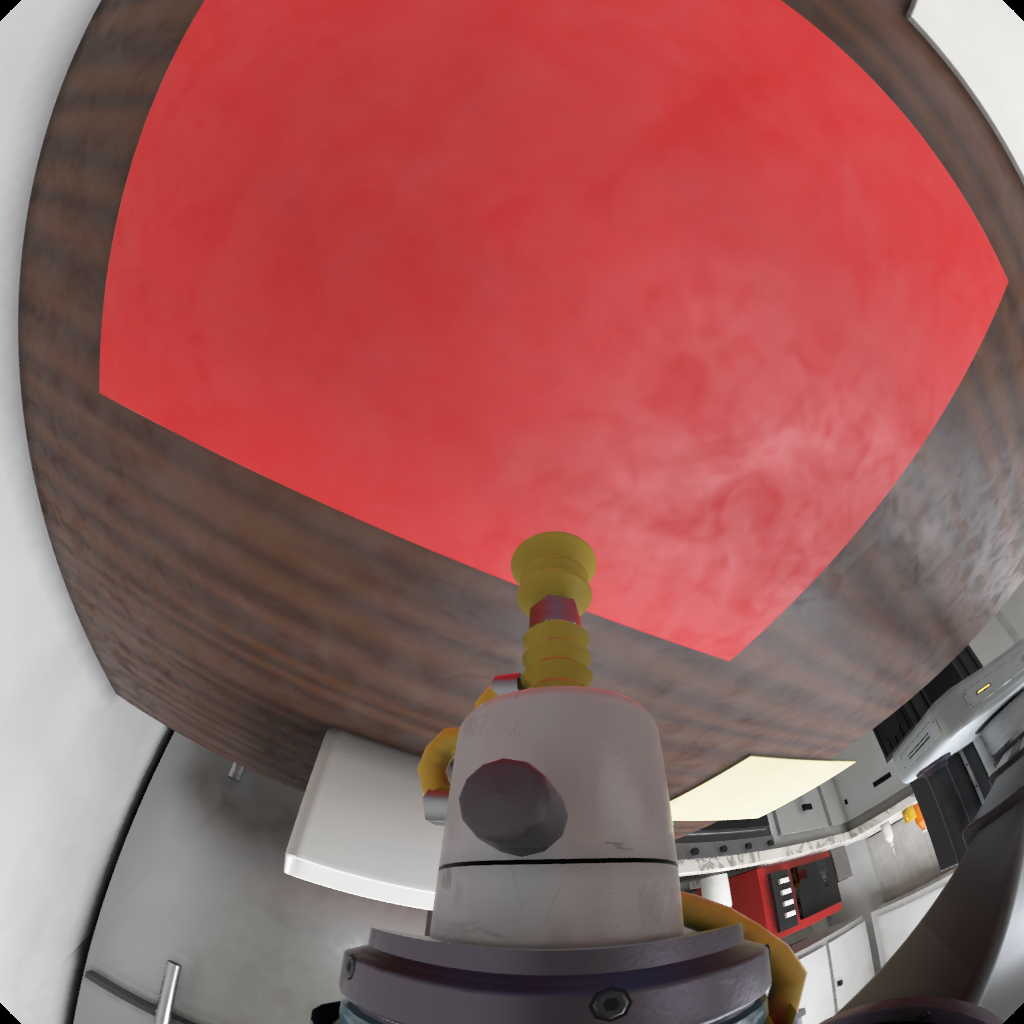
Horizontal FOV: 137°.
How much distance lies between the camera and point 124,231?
0.144 metres

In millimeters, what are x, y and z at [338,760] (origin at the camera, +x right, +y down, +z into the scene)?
(-205, 294, 418)

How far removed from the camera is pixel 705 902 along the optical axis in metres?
0.042

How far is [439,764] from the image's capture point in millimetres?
78

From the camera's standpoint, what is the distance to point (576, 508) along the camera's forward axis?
9.50 inches

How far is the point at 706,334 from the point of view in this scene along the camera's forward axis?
7.23 inches

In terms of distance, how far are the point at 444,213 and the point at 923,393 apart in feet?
1.013

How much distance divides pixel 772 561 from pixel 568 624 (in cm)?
23.4

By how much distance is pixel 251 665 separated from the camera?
1.305 ft

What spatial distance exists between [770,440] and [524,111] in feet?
0.698

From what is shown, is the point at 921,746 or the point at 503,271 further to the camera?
the point at 921,746

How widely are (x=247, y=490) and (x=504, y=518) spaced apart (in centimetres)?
19.3

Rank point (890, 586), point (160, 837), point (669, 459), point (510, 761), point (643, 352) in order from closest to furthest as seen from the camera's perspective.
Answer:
point (510, 761) < point (643, 352) < point (669, 459) < point (890, 586) < point (160, 837)

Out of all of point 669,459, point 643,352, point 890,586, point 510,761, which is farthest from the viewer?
point 890,586

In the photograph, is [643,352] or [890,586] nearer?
[643,352]

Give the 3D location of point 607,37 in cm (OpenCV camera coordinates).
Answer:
(4.3, -21.6, 10.4)

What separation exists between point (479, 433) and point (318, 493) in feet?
0.354

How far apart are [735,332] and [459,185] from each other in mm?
150

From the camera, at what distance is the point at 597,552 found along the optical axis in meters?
0.258

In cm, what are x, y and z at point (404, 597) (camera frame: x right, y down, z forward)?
(-8.3, 6.6, 32.0)

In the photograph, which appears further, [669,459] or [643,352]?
[669,459]

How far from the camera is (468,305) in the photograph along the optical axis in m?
0.183

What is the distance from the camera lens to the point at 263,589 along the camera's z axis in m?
0.327
